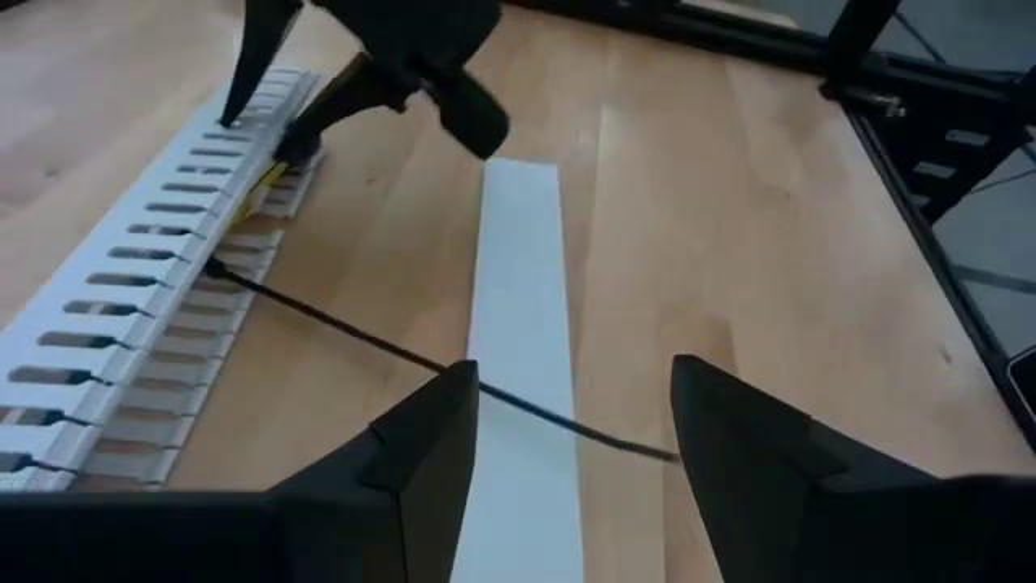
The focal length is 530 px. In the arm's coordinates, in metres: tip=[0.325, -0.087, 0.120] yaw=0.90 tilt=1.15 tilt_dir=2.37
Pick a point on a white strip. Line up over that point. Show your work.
White strip: pixel (520, 533)
Spot straight below the gripper: (483, 577)
Error right in the picture ≈ 0.014 m
Error up in the picture ≈ 0.016 m
Picture right, in the arm's axes = (cos(yaw), sin(yaw)) = (cos(0.90), sin(0.90)) = (0.622, 0.783)
Picture up, in the arm's axes = (-sin(yaw), cos(yaw)) = (-0.783, 0.622)
Move = error right × picture right + error up × picture up = 0.014 × (0.622, 0.783) + 0.016 × (-0.783, 0.622) = (-0.004, 0.021) m
New position = tip + move = (0.325, -0.087) + (-0.004, 0.021) = (0.321, -0.066) m
Distance to move = √((-0.004)² + 0.021²) = 0.021 m
Lined up to begin with (within 0.02 m)? 0.021 ≥ 0.02, so no
